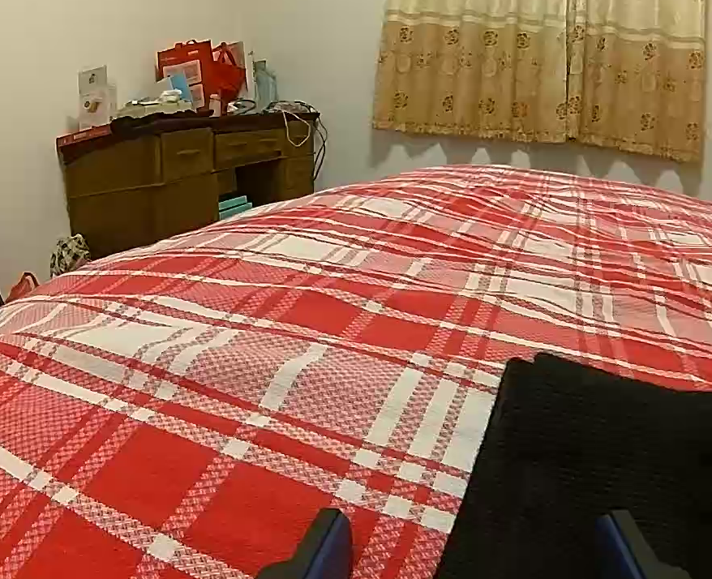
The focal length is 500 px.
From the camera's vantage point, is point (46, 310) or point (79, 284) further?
point (79, 284)

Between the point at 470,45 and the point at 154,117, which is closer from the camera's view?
the point at 154,117

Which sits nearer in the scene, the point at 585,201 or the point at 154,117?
the point at 585,201

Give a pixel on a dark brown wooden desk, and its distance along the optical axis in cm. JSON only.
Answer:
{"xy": [182, 172], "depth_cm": 164.1}

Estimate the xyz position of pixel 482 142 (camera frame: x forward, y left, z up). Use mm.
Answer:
(2143, -534, 676)

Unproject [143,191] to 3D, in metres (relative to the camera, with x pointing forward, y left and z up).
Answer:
(1.569, 0.723, 0.350)

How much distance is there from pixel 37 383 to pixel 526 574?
0.178 m

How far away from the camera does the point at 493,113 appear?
80.00 inches

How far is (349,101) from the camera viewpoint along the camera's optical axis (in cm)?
233.2

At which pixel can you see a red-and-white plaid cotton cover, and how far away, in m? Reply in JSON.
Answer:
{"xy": [320, 350], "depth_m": 0.184}

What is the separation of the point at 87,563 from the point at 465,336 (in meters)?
0.167

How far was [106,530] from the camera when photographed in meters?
0.105

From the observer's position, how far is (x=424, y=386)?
0.166m

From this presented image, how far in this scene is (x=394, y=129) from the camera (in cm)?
223.8

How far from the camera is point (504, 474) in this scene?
11.7cm

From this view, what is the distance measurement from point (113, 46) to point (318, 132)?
1.119 m

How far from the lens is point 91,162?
5.350 ft

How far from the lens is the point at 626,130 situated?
5.929 feet

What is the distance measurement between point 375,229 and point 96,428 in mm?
287
